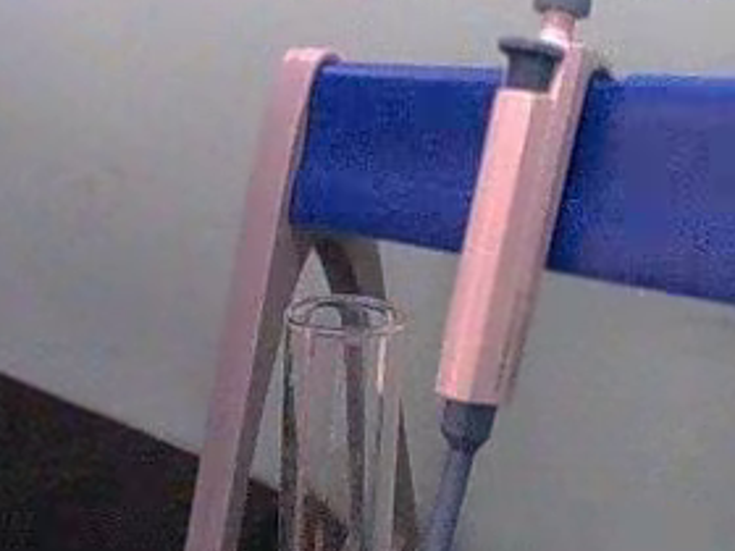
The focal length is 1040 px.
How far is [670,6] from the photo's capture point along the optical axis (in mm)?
436

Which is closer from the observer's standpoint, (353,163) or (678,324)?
(353,163)

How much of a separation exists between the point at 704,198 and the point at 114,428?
501 mm

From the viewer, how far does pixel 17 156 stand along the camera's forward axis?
75.9 cm

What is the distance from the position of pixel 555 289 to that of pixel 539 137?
0.565 feet

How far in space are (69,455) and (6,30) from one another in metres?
0.31

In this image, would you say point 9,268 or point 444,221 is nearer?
point 444,221

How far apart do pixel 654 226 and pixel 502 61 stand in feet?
0.60

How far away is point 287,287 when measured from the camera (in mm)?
423

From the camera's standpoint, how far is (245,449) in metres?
0.42

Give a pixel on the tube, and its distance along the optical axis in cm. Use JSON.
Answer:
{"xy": [339, 531], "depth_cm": 13.5}

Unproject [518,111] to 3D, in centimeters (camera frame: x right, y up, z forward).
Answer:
(4.6, 5.1, 32.7)

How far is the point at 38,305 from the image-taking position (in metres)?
0.78

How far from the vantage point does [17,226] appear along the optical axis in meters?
0.78

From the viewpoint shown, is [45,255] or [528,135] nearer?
[528,135]

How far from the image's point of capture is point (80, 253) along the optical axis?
2.404 feet

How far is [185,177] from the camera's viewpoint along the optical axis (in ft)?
2.12

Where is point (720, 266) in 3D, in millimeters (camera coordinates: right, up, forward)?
(104, 3, 317)
